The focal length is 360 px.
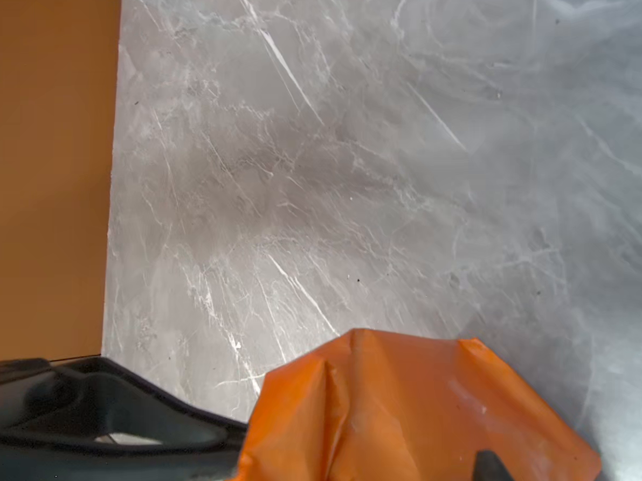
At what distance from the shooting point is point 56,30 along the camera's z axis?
0.660 m

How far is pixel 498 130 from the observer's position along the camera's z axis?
188 millimetres

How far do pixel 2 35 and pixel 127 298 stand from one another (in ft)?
1.273

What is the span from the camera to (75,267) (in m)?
0.674

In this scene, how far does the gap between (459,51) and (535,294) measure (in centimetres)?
13.9

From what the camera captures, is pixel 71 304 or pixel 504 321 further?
pixel 71 304

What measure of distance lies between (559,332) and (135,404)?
0.579ft

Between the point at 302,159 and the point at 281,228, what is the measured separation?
5.7cm

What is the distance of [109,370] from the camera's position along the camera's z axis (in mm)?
136

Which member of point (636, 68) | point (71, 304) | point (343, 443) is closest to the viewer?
point (343, 443)

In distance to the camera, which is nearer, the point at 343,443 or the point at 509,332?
the point at 343,443

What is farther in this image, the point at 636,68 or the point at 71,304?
the point at 71,304

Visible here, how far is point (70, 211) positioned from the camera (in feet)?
2.183

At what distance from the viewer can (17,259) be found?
63.6 centimetres

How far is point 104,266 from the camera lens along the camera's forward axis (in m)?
0.695

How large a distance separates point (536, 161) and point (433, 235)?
0.069m

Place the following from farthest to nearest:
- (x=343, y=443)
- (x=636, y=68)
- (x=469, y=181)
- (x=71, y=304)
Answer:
(x=71, y=304)
(x=469, y=181)
(x=636, y=68)
(x=343, y=443)

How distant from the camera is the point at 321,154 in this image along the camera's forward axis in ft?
0.965

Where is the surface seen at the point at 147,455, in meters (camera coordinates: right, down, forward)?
(-0.040, 0.048, 0.093)

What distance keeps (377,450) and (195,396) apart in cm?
38.6

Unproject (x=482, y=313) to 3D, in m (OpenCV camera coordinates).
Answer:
(0.089, 0.037, 0.185)

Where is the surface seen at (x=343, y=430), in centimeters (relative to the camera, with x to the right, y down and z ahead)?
(0.6, 4.1, 8.3)

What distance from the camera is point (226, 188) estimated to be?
396 mm
